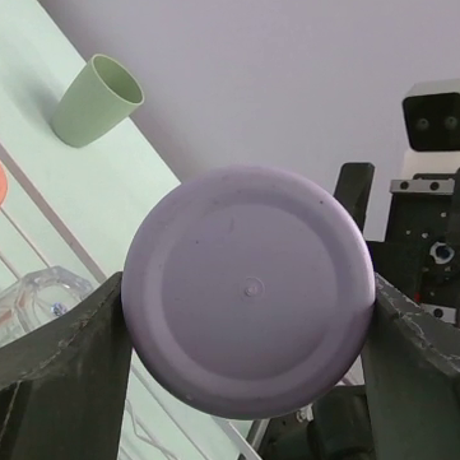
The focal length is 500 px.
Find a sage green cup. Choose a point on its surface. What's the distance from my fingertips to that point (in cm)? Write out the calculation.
Where the fingertips would meet: at (249, 283), depth: about 14.9 cm
Sage green cup: at (105, 93), depth: about 57.7 cm
Forward = object depth - fingertip depth = 57.7 - 14.9 = 42.8 cm
Right of the fingertips: about -17.3 cm
Down from the fingertips: about -16.9 cm
Total distance = sqrt(forward^2 + right^2 + down^2) = sqrt(42.8^2 + (-17.3)^2 + (-16.9)^2) = 49.2 cm
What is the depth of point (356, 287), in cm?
11.9
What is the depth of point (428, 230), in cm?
31.3
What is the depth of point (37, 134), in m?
0.596
